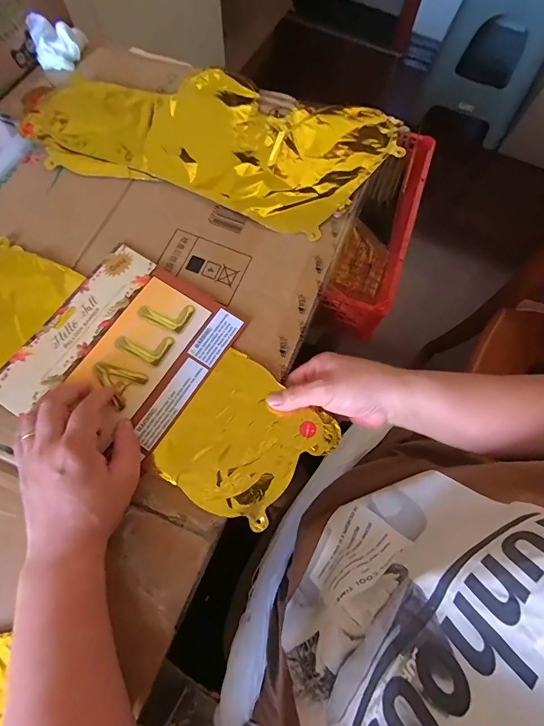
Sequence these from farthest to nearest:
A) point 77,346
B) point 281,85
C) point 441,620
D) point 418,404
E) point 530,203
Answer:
point 281,85
point 530,203
point 77,346
point 418,404
point 441,620

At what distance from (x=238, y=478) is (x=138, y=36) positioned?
1489 millimetres

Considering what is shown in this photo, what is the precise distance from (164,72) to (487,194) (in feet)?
4.974

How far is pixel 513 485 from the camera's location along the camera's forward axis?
0.912 ft

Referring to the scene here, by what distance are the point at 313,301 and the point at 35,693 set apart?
1.169 feet

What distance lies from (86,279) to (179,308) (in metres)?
0.102

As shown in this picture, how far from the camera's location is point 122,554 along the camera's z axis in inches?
12.19

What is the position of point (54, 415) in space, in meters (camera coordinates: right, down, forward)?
(-0.172, 0.042, 0.295)

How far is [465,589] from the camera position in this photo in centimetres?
20.4

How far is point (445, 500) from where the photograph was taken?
31.6 cm

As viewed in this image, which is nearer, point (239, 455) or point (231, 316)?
point (239, 455)

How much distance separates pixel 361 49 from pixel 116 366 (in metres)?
1.988

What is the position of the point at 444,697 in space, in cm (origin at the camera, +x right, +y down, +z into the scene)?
(8.3, 16.1, 18.0)

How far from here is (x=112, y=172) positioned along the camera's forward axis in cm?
42.9

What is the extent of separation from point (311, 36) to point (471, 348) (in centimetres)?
152.1

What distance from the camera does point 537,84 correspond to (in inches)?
58.12

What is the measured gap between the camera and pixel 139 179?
0.429 m

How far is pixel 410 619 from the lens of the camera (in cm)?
21.3

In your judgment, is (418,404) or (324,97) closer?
(418,404)

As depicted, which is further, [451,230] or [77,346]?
[451,230]

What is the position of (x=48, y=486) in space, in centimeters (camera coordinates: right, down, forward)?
(-16.1, 8.9, 27.0)

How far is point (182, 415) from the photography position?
345 millimetres

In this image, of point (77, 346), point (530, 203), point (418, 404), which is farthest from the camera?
point (530, 203)
